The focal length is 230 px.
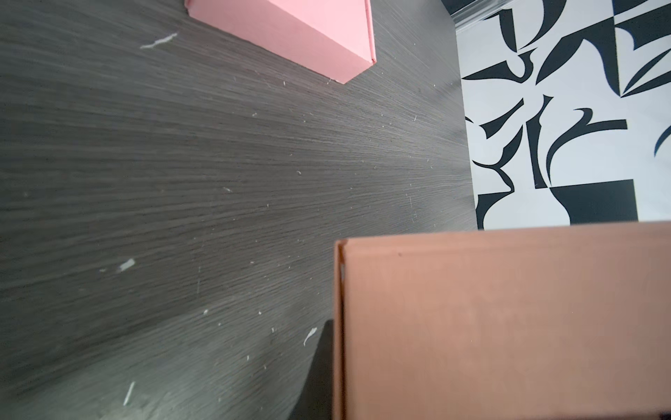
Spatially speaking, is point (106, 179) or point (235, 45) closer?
point (106, 179)

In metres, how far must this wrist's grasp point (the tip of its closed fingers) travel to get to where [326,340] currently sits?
0.014

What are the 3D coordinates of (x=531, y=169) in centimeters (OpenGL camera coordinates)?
(47.9, 7.2, -60.1)

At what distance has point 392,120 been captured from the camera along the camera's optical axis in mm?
332

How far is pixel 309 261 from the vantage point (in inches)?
7.92

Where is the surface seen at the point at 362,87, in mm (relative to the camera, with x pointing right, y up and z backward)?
(23, 127, -283)

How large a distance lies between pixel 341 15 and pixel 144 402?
27.0 centimetres

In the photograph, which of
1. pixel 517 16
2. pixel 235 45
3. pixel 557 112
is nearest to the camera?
pixel 235 45

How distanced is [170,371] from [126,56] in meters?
0.157

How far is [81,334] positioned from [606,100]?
841 millimetres

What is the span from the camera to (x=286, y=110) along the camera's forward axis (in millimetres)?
196

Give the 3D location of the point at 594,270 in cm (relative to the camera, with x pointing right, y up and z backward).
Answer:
(6.4, -1.7, -6.0)

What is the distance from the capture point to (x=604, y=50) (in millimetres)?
507

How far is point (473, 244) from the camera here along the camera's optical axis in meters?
0.065

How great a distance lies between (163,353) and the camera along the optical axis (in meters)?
0.124

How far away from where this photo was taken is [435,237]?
0.066m

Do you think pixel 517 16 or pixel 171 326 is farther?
pixel 517 16

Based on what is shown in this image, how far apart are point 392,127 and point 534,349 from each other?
30.6 cm

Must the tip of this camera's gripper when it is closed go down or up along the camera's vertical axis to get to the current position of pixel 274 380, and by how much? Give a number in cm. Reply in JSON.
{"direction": "down", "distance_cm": 7.0}

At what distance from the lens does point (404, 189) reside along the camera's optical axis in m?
0.341

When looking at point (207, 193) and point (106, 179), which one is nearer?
point (106, 179)

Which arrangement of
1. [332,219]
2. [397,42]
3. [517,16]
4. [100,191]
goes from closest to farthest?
1. [100,191]
2. [332,219]
3. [397,42]
4. [517,16]

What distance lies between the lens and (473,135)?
682 mm

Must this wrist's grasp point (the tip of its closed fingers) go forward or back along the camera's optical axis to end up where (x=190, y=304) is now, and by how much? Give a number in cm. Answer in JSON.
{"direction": "forward", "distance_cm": 4.1}

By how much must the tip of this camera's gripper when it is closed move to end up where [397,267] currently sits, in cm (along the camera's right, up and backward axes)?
(1.5, 3.4, 3.2)

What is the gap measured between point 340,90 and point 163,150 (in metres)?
0.176

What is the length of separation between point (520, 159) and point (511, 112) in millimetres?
119
